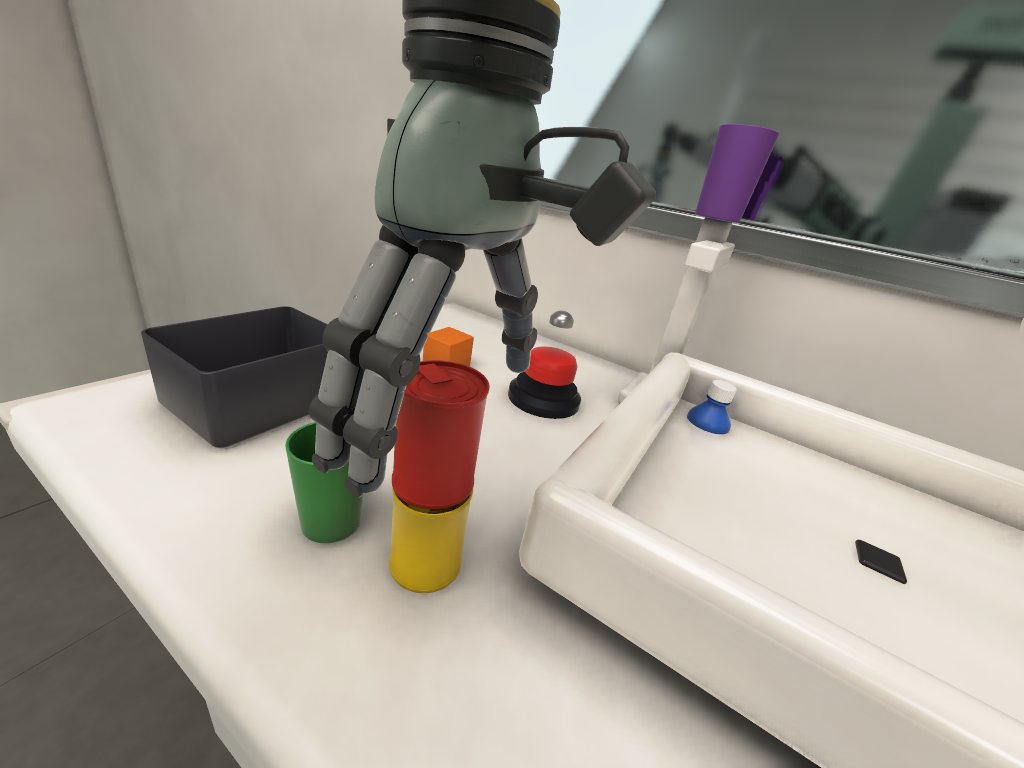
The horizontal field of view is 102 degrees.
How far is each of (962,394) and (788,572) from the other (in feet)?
1.405

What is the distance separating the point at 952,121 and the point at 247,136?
4.542 ft

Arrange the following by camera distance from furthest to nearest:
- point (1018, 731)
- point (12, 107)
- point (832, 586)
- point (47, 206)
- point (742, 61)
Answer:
point (47, 206) → point (12, 107) → point (742, 61) → point (832, 586) → point (1018, 731)

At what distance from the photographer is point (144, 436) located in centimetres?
38.3

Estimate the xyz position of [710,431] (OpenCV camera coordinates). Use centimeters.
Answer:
(22.1, 5.3, 46.5)

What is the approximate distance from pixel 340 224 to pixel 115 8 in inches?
42.97

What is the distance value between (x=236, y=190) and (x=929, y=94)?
1468mm

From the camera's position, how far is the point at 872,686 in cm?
18.8

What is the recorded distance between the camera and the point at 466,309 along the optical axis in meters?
0.870

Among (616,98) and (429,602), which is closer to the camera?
(429,602)

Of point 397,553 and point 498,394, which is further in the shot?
point 498,394

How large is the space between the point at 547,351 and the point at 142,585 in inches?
17.07

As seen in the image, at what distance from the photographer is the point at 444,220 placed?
15.8 cm

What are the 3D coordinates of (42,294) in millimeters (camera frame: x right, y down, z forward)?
(-1791, -341, 1591)

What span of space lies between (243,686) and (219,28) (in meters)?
1.432

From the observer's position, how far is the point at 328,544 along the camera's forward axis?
31.4 centimetres

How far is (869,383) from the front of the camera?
55.5 cm

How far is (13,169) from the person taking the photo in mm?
1423

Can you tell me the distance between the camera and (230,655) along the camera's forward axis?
0.240m

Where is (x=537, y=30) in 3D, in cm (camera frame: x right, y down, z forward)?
(0.9, -12.4, 14.6)

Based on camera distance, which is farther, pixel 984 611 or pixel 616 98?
pixel 616 98

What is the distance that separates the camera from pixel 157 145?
4.459 ft

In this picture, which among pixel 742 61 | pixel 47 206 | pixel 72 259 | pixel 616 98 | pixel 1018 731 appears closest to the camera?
pixel 1018 731
